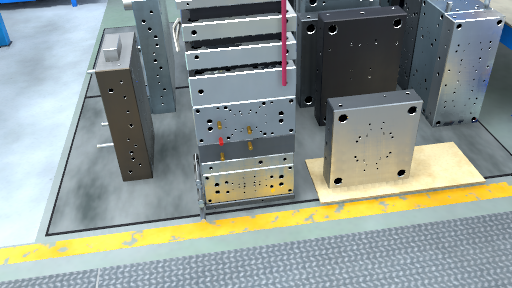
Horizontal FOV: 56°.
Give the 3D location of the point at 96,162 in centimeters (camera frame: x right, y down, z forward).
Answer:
(-85.0, 9.9, 257.0)

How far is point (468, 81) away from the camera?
8.415ft

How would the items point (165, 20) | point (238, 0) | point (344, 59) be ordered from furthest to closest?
point (165, 20)
point (344, 59)
point (238, 0)

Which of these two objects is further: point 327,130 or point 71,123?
point 71,123

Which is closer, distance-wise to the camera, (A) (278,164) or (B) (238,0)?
(B) (238,0)

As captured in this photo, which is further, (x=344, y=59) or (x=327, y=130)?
(x=344, y=59)

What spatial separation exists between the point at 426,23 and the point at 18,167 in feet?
7.669

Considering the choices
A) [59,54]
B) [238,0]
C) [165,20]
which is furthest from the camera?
[59,54]

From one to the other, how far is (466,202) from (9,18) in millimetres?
4145

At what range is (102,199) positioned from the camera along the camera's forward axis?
7.633 feet

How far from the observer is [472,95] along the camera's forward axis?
8.603ft

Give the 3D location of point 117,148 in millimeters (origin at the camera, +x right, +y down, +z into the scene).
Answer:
(-662, 22, 2305)

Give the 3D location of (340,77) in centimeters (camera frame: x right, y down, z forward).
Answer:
(45.5, -35.8, 259.6)

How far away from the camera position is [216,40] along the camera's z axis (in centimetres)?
180.0

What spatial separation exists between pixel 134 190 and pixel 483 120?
6.475 feet

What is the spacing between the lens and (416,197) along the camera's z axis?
2.260m

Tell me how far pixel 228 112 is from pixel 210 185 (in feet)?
1.273

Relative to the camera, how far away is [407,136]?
2.186 metres

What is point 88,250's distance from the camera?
6.789 ft

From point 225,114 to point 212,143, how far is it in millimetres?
153

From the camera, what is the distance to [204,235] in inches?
83.25

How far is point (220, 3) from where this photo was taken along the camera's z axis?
5.533 ft

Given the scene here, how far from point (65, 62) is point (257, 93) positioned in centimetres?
224.9
